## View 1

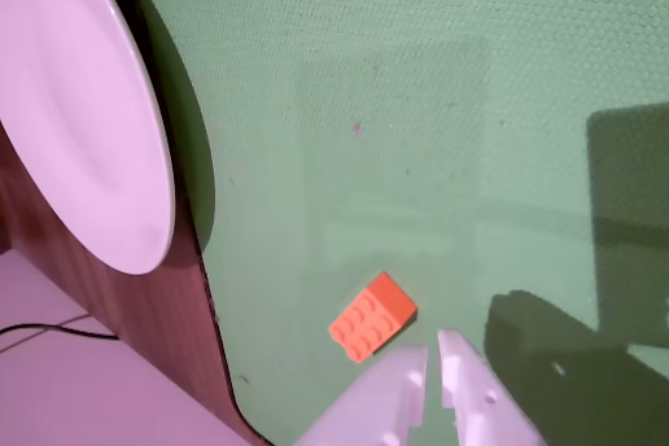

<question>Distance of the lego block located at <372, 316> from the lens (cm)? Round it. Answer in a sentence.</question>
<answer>The lego block located at <372, 316> sits 15 centimetres from the camera.</answer>
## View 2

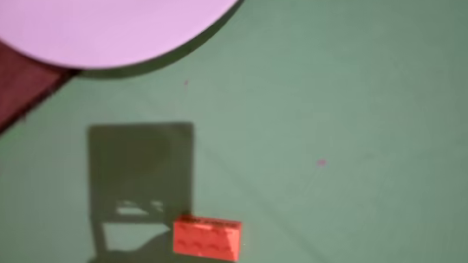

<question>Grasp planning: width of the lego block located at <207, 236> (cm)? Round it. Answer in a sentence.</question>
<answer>The lego block located at <207, 236> is approximately 2 centimetres in width.</answer>
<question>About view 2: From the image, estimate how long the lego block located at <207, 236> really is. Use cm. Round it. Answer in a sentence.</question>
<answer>The physical length of the lego block located at <207, 236> comes to roughly 4 centimetres.</answer>
